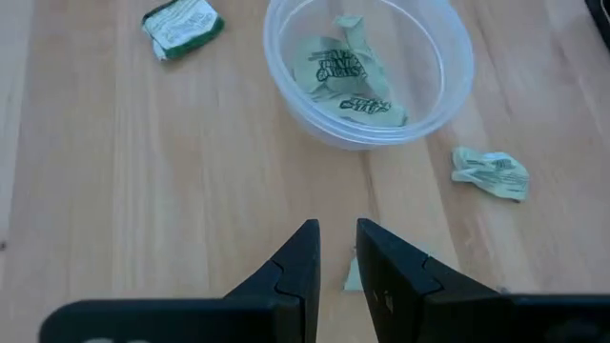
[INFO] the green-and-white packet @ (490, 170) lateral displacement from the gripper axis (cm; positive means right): 10
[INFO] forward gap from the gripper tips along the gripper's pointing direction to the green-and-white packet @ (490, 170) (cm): 8
